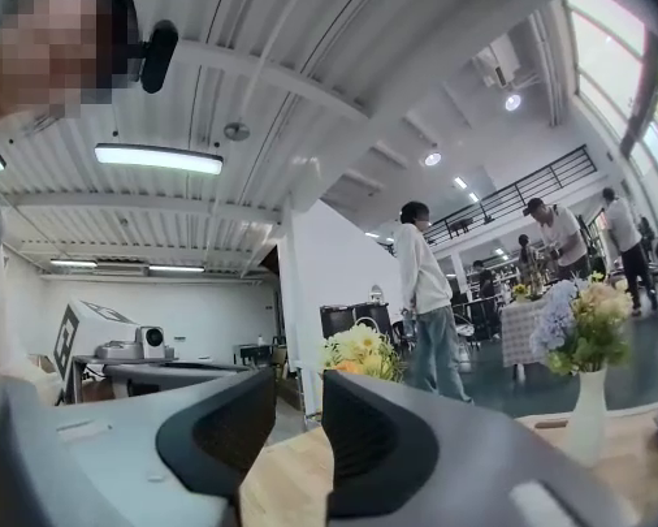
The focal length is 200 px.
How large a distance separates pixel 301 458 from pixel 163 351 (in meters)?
0.557

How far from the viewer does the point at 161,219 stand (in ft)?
8.006

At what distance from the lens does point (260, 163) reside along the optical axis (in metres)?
2.027

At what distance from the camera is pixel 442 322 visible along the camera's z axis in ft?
3.802

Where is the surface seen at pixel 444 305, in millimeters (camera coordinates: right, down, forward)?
(750, 259, 1187)

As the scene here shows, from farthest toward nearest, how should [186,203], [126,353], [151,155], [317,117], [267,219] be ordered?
[267,219] → [186,203] → [317,117] → [151,155] → [126,353]

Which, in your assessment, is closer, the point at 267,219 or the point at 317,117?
the point at 317,117

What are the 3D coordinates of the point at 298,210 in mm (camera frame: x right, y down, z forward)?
(-415, -746, 2674)

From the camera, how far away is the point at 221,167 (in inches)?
60.63

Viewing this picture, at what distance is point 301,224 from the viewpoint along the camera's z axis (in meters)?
2.642

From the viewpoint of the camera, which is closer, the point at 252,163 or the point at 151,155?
the point at 151,155

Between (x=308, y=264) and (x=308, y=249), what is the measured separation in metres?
0.217

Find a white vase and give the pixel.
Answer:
(587, 415)

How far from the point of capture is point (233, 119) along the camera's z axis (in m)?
1.423

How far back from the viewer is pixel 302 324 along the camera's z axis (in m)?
2.260

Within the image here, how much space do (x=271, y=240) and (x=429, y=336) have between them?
9.534 ft

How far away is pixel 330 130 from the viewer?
1.794m

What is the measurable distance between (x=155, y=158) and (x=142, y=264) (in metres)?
3.744
